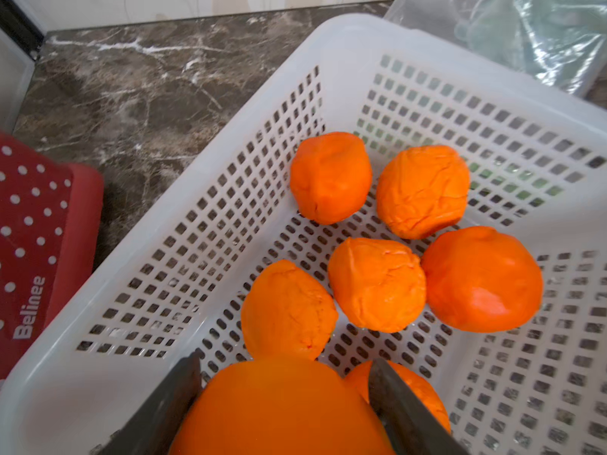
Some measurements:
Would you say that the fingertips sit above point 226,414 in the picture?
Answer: yes
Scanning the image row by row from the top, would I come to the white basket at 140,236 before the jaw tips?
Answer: yes
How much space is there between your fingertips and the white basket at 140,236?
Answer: approx. 11.2 centimeters
